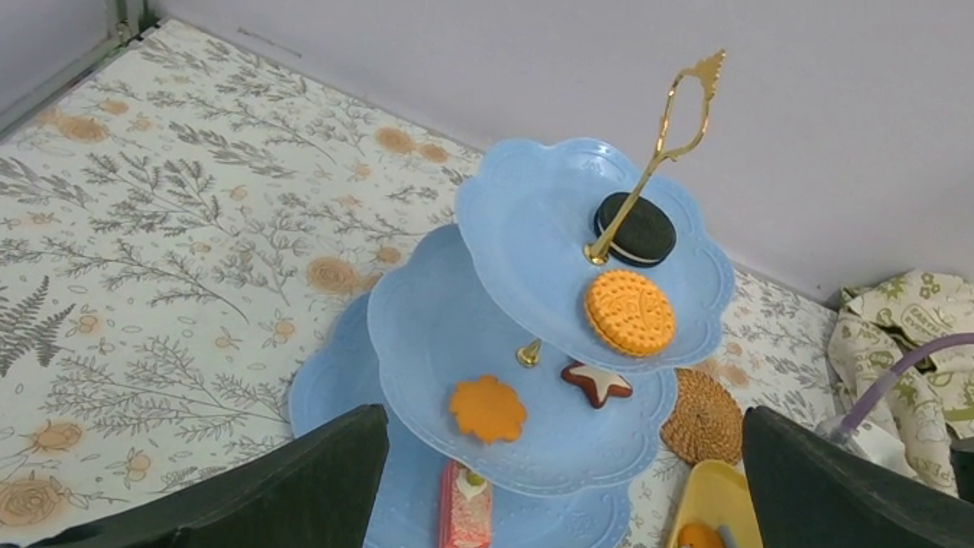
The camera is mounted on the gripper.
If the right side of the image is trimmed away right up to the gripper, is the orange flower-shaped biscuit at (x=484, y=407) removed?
no
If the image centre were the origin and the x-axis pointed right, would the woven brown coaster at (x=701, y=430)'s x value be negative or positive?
positive
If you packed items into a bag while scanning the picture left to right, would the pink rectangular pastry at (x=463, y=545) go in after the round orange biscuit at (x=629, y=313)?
no
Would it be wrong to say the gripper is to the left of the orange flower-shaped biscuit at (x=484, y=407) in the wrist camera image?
yes
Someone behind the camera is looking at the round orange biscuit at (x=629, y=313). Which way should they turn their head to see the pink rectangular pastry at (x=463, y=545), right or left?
left
